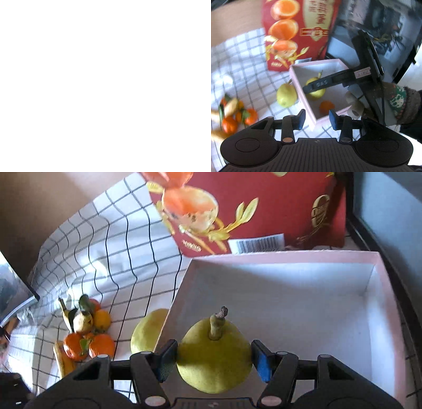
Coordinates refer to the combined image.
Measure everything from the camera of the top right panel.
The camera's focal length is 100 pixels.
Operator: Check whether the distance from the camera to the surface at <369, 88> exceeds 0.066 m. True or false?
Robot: true
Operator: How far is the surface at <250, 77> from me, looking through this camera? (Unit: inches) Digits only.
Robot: 11.9
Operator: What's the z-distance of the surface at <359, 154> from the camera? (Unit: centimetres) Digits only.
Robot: 4.5
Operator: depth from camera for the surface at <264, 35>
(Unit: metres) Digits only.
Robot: 0.301
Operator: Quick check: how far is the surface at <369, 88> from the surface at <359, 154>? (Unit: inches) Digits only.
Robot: 4.8
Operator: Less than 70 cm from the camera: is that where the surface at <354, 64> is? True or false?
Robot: true
